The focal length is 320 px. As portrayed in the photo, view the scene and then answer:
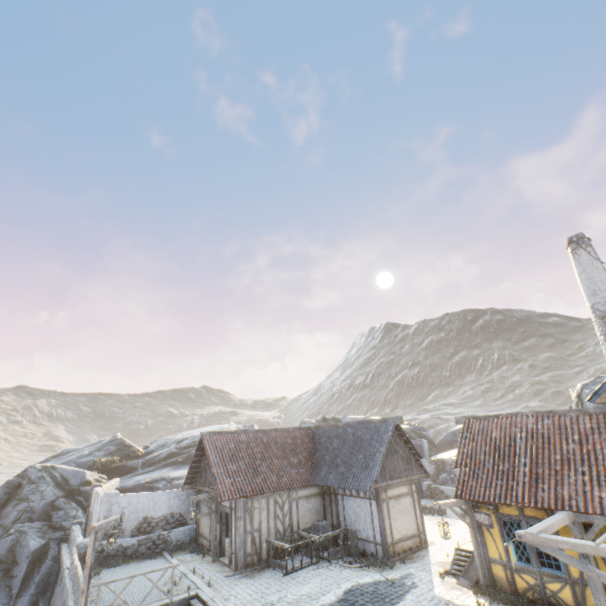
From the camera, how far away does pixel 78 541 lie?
644 inches

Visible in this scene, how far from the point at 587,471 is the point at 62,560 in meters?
25.5

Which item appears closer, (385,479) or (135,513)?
(385,479)

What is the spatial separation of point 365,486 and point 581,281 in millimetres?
12468

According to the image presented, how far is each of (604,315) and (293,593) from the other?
1536cm

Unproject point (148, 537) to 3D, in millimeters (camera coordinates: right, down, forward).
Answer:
(-8568, 13090, 17571)

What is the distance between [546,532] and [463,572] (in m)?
5.85

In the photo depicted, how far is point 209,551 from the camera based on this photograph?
16.8 m

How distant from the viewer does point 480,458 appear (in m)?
13.0

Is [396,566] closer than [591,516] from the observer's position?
No

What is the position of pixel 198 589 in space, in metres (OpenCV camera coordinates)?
(-4.26, 11.76, 12.94)

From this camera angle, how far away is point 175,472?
28.0m

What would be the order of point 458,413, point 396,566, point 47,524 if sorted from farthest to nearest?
point 458,413
point 47,524
point 396,566

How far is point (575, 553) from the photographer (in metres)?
9.76

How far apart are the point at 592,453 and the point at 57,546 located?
96.2ft

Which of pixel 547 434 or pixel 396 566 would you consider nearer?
pixel 547 434

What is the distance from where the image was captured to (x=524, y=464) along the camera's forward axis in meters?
11.6

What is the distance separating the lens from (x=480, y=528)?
11864 mm

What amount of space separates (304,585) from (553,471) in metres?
10.3

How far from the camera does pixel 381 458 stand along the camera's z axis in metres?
15.7

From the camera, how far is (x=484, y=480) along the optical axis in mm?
12184

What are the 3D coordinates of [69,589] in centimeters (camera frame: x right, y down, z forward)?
(-1014, 1251, 1370)

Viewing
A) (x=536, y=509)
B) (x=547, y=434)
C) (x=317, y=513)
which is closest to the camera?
(x=536, y=509)
